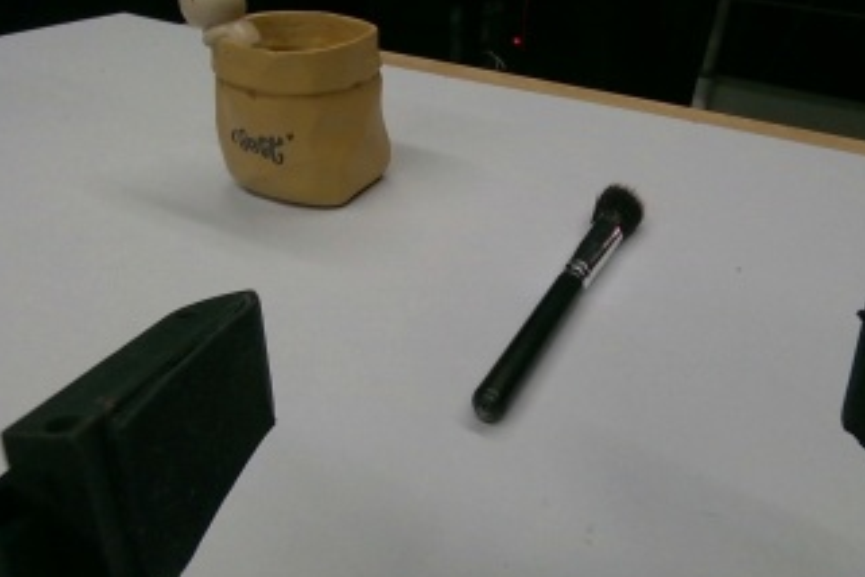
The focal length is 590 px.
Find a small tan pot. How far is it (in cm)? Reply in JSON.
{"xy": [300, 103], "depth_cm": 25.9}
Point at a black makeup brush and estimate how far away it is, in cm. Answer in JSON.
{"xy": [553, 300], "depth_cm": 21.7}
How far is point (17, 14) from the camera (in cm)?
108.5
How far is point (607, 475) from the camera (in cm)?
16.9
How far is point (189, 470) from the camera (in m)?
0.07
